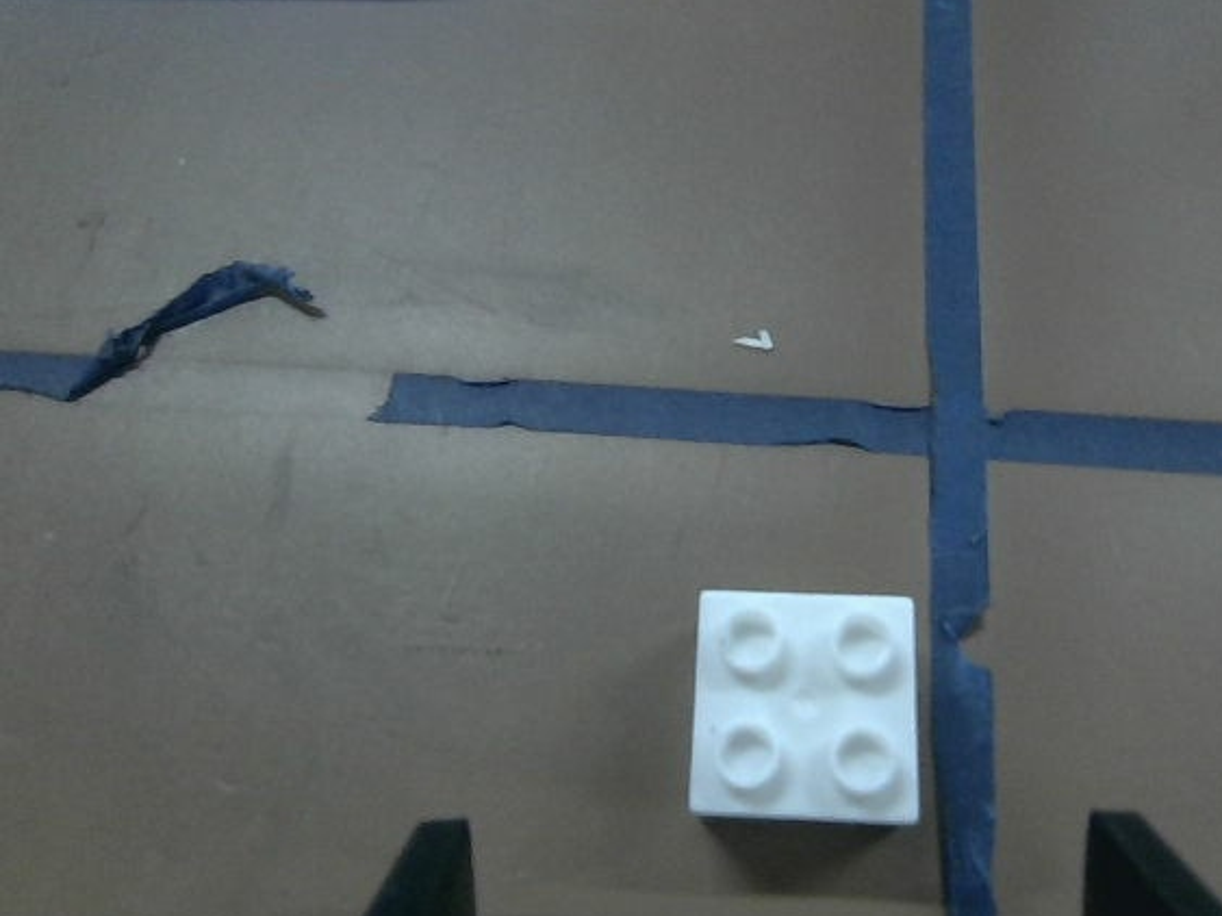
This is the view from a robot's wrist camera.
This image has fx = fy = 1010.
Measured side to side, is the block larger than 3 inches? Return a boolean. false
